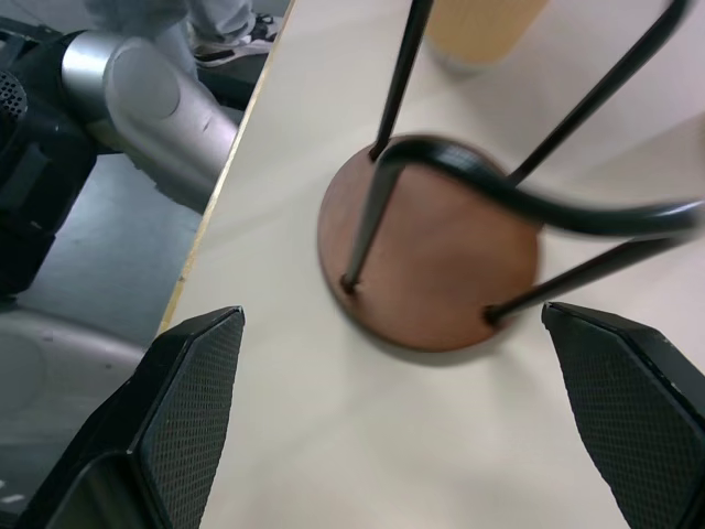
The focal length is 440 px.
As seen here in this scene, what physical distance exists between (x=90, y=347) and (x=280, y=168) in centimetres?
22.9

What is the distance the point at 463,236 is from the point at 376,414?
0.293ft

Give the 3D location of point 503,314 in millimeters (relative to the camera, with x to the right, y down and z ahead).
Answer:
(68, 21, 187)

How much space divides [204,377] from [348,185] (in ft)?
0.471

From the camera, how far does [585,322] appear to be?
0.087m

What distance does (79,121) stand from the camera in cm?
33.0

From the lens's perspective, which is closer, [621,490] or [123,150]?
[621,490]

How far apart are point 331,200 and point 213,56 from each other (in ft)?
3.225

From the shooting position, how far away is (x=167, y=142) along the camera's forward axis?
1.221 feet

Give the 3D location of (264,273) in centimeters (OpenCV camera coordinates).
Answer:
(-3.7, 0.4, 19.6)

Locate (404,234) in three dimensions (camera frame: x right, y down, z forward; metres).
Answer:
(0.027, -0.014, 0.199)

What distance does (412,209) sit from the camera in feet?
0.668

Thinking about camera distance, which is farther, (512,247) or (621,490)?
(512,247)

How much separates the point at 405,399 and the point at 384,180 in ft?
0.368

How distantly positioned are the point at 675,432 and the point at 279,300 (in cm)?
15.3

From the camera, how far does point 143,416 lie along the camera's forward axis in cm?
6.0

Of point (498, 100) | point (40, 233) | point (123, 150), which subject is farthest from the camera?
point (123, 150)

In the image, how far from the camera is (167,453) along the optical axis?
0.205 feet

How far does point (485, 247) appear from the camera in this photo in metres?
0.203

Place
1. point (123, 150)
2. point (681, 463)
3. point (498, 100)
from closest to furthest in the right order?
point (681, 463)
point (498, 100)
point (123, 150)

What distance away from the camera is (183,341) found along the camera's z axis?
76 millimetres

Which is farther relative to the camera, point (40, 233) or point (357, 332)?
point (40, 233)

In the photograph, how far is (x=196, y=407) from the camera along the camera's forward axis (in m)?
0.073
